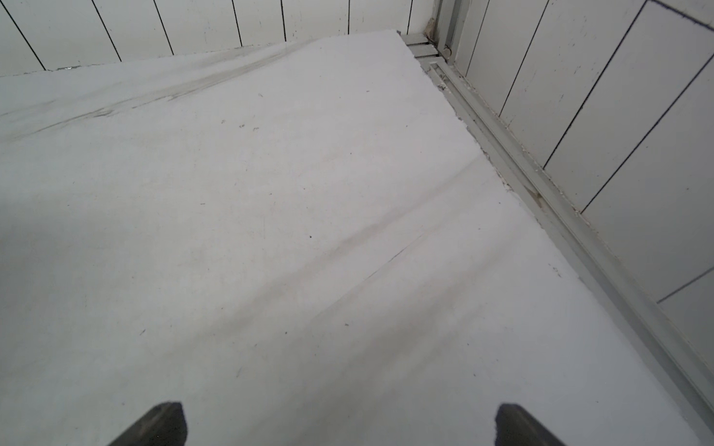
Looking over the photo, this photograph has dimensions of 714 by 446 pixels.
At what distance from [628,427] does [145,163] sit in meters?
0.331

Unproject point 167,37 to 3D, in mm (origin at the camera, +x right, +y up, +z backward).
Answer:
(-206, 186, -349)

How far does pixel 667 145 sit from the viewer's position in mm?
230

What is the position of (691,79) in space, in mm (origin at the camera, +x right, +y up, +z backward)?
(204, 81, -213)

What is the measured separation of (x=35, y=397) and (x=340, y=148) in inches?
8.91

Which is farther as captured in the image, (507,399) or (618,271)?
(618,271)

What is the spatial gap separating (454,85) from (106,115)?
13.89 inches

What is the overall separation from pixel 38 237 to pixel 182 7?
0.842ft

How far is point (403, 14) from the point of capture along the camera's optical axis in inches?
15.90

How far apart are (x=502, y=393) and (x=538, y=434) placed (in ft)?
0.292

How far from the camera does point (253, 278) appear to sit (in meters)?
0.189

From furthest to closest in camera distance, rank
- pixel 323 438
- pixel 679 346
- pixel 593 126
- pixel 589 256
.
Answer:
pixel 593 126
pixel 589 256
pixel 679 346
pixel 323 438

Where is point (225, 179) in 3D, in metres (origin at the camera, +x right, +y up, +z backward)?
(-0.098, 0.030, -0.238)

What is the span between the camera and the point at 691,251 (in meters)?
0.220

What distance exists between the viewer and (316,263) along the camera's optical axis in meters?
0.198

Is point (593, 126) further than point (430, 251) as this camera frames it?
Yes

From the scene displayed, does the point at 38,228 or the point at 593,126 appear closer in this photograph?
the point at 38,228

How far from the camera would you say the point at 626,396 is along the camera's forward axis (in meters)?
0.163

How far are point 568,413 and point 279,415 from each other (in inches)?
5.34

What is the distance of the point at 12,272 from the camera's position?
18.3 centimetres

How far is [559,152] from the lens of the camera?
0.306m

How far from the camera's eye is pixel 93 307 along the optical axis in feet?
0.567

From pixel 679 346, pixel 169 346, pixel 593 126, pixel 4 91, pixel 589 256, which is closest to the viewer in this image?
pixel 169 346
